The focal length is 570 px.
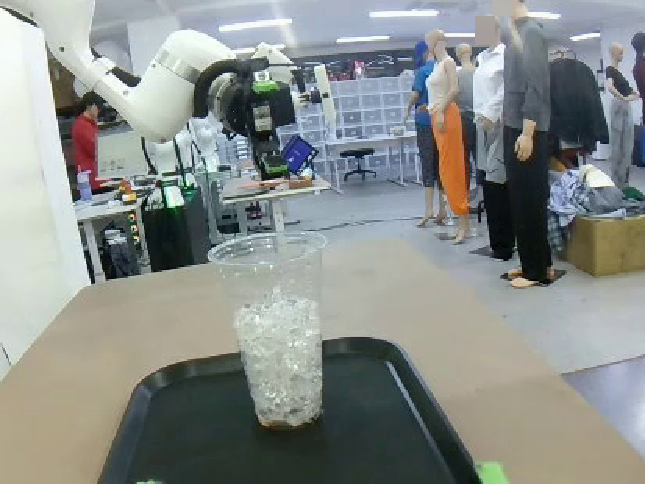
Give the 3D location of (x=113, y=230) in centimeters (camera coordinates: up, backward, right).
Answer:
(10.0, -368.9, -141.2)

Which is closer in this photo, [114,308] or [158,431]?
[158,431]

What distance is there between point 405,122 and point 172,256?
10.814 ft

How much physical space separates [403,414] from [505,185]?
347.1cm

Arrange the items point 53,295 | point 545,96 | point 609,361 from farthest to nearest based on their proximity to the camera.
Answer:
1. point 545,96
2. point 609,361
3. point 53,295

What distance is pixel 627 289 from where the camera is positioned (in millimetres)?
2942

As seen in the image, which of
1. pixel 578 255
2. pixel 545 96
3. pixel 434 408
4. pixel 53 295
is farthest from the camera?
pixel 578 255

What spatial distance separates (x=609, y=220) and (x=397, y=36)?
324.2cm

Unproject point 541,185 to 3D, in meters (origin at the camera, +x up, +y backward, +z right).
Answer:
(0.364, -3.272, 1.319)

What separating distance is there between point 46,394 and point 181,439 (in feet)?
0.719

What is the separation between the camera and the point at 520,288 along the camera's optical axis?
10.486 feet

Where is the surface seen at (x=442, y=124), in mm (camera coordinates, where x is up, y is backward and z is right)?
(891, -4169, 906)

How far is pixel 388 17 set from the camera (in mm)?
5530

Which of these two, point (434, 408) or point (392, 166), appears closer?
point (434, 408)

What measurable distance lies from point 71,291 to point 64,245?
162 millimetres

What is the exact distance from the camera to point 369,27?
552.6 centimetres

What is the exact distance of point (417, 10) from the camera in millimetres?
5558

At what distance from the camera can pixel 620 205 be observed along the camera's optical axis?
3418 millimetres

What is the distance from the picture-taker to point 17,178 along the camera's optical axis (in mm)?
1739

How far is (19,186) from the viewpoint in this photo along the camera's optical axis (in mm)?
1746

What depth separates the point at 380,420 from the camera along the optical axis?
0.413m

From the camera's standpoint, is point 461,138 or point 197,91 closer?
point 197,91

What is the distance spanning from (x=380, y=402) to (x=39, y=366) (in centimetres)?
43.5
